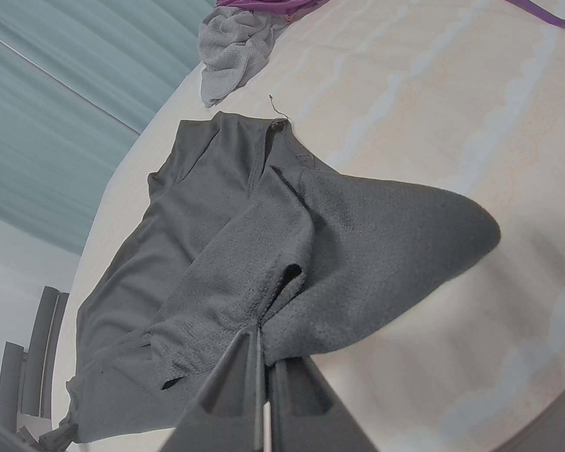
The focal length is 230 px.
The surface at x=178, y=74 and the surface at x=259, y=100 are 140.2 centimeters apart.
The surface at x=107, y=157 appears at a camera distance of 137.2 centimeters.
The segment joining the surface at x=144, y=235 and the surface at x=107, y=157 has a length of 164.2 centimeters.
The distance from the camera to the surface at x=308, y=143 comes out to 17.5 centimeters.
